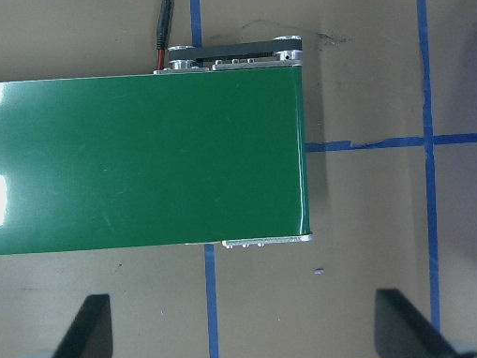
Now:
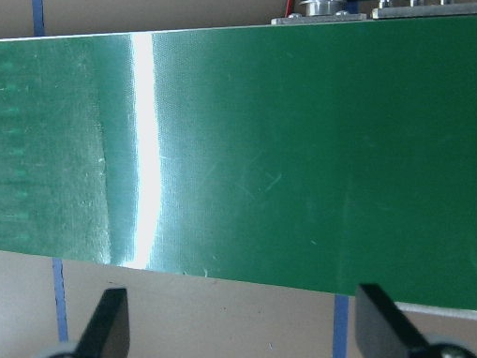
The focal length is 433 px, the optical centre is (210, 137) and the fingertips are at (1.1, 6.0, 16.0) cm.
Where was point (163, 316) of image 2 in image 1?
[73, 309]
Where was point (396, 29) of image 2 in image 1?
[225, 76]
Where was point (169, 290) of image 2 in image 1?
[77, 286]
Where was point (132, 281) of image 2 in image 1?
[45, 283]
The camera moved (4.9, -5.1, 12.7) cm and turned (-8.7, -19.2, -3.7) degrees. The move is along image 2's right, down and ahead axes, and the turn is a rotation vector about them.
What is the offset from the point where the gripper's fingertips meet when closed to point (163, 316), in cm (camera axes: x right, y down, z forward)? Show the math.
Match in image 1: (73, 309)
Lens distortion: small
Without the rotation = (73, 309) rotated by (8.7, 19.2, 3.7) degrees = (217, 226)
Shift in y = 226 − 316 = -90 px
Pixels from centre = 226 − 137 = 89 px
Depth = (focal length × move down − pixels from centre × move ahead) / shift = (433 × (-5.1) − 89 × 12.7) / (-90) = (-2208.3 − 1130.3) / (-90) = -3338.6 / (-90) = 37.1 cm
Right of the camera = (x − centre x) × depth / focal length = (163 − 210) × 37.1 / 433 = -4.0 cm
Down from the camera = (y − centre y) × depth / focal length = (316 − 137) × 37.1 / 433 = 15.3 cm
Offset = (right, down, depth) − fingertips = (-4.0, 15.3, 37.1) − (1.1, 6.0, 16.0) = (-5.1, 9.3, 21.1) cm
Between the fingers? no
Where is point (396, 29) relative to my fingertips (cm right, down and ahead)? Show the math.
Match in image 1: (225, 76)
Lens distortion: small
Without the rotation = (225, 76) rotated by (8.7, 19.2, 3.7) degrees = (388, 5)
Shift in y = 5 − 29 = -24 px
Pixels from centre = 5 − 137 = -132 px
Depth = (focal length × move down − pixels from centre × move ahead) / shift = (433 × (-5.1) − (-132) × 12.7) / (-24) = (-2208.3 − (-1676.4)) / (-24) = -531.9 / (-24) = 22.2 cm
Right of the camera = (x − centre x) × depth / focal length = (396 − 210) × 22.2 / 433 = 9.5 cm
Down from the camera = (y − centre y) × depth / focal length = (29 − 137) × 22.2 / 433 = -5.5 cm
Offset = (right, down, depth) − fingertips = (9.5, -5.5, 22.2) − (1.1, 6.0, 16.0) = (8.4, -11.5, 6.2) cm
Between the fingers? no
